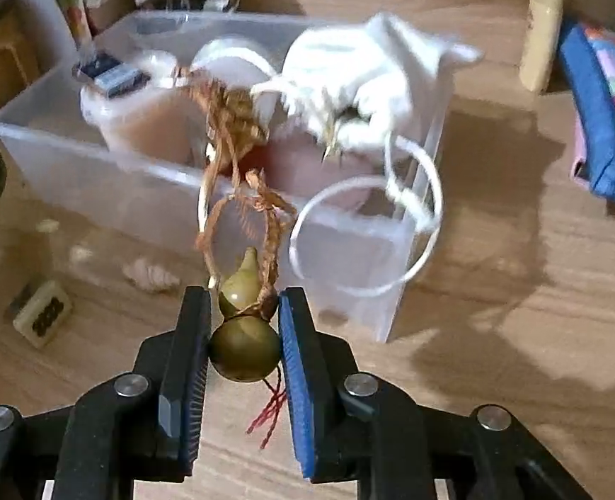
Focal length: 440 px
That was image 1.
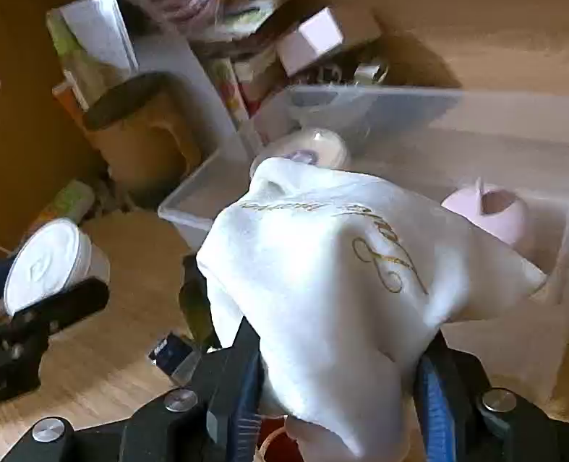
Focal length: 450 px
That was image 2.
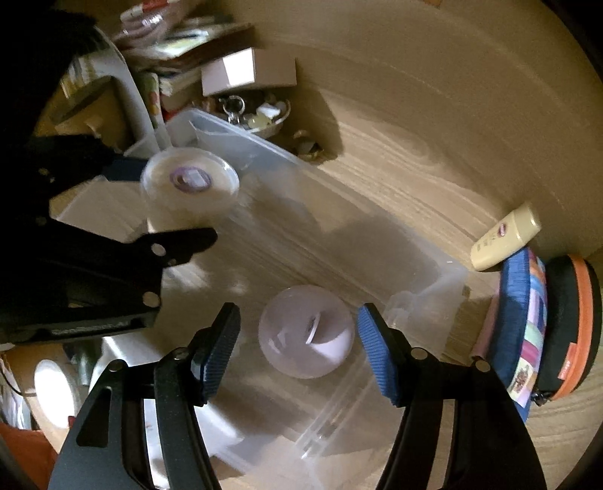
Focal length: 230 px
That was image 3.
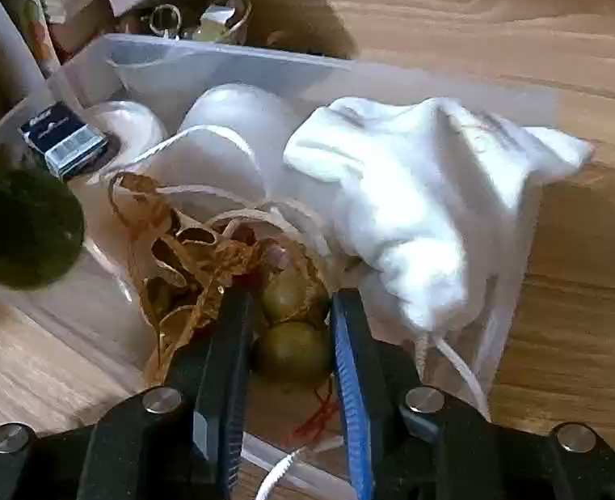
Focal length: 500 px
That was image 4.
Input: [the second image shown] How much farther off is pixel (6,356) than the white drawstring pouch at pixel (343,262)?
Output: 54 mm.
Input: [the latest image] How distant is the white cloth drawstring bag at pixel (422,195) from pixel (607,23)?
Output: 240 mm.
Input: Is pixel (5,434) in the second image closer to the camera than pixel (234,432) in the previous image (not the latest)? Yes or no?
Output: No.
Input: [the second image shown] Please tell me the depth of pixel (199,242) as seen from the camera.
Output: 294 mm.
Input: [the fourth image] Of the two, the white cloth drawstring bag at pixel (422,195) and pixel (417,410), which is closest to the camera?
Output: Pixel (417,410).
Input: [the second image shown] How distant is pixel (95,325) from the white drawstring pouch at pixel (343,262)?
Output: 313 mm.
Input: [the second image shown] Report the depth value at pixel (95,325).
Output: 347 mm.
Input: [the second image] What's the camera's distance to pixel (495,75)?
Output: 361 mm.
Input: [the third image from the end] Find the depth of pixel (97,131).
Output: 379 mm.
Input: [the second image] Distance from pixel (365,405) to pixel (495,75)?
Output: 372 mm.
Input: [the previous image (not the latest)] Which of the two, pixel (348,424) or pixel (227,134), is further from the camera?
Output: Pixel (227,134).
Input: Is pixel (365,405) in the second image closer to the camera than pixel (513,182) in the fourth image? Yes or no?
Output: Yes.
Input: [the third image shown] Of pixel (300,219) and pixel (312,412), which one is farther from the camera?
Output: Pixel (300,219).
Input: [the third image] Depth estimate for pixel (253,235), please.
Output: 199 mm.
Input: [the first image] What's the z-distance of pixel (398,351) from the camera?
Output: 196 mm.
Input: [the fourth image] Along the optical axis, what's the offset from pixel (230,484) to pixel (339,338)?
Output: 36 mm.
